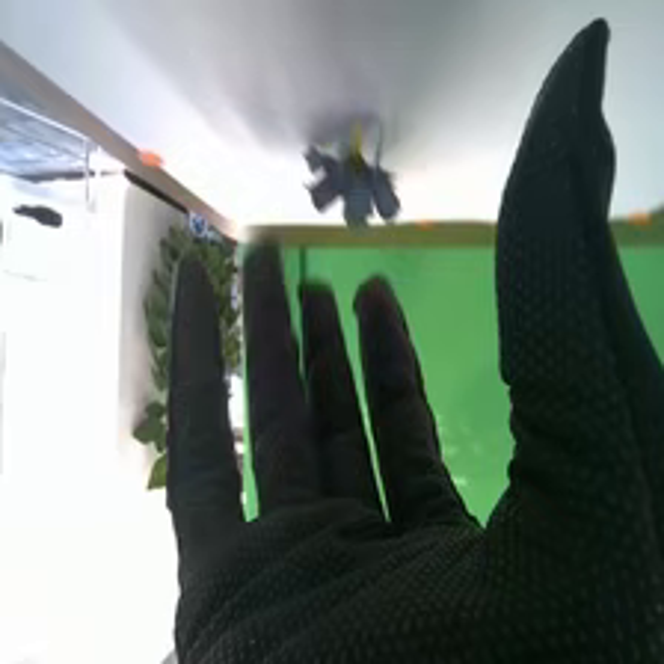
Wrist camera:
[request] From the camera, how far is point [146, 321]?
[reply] Roughly 2.67 meters from the viewpoint.
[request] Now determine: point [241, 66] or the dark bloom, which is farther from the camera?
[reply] The dark bloom is the more distant one.
